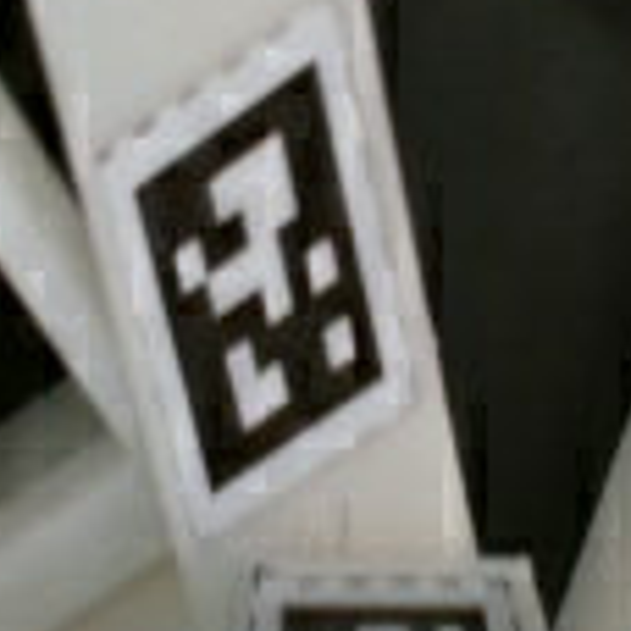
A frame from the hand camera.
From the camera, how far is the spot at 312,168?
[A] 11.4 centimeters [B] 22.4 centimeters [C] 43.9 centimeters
A
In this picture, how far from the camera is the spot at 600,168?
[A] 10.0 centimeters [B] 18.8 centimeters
B
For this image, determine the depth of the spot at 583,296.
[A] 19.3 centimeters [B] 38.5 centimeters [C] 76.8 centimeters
A
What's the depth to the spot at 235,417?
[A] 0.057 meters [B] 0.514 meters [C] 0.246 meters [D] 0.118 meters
D
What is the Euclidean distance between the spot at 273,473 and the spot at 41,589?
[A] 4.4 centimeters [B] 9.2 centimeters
A
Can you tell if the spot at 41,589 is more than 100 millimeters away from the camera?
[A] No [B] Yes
B
